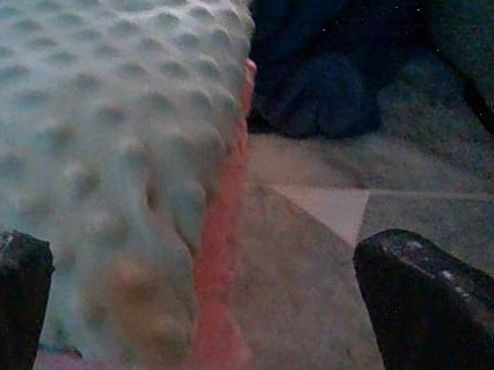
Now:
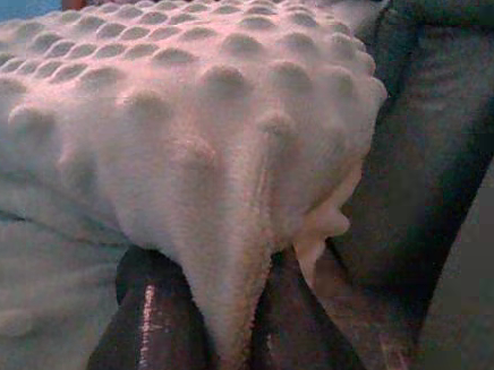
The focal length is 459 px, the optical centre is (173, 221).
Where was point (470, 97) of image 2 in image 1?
out of view
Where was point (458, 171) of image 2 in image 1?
out of view
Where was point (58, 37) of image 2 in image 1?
out of view
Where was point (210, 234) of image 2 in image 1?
moved
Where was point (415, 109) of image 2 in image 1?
out of view
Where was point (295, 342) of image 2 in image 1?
on the gripper
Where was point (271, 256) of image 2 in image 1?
on the gripper
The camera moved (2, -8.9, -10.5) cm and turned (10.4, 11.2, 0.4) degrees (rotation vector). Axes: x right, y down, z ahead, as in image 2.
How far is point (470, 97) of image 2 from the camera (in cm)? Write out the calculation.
Match in image 1: out of view, so can't triangulate
Estimated depth ≈ 50.8 cm
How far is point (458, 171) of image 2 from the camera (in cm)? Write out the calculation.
Match in image 1: out of view, so can't triangulate
Estimated depth ≈ 54.1 cm
